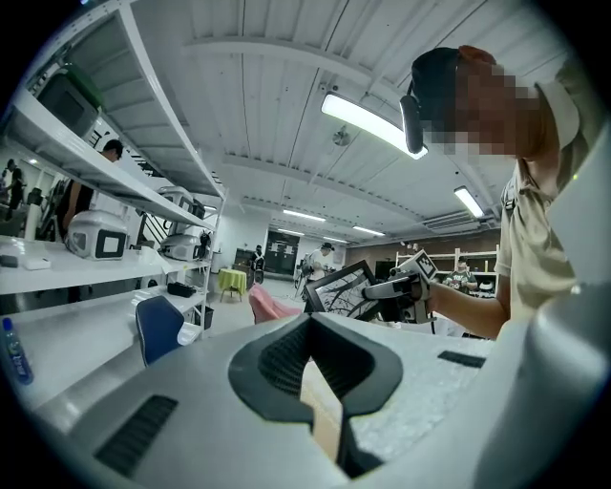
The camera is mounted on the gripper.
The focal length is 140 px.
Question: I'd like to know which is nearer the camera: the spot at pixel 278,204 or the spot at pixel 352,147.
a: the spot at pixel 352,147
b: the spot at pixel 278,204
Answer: a

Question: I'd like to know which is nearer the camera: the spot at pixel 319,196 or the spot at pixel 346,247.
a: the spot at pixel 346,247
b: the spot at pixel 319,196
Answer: b

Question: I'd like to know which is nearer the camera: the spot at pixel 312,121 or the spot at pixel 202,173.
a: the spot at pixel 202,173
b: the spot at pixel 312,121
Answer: a

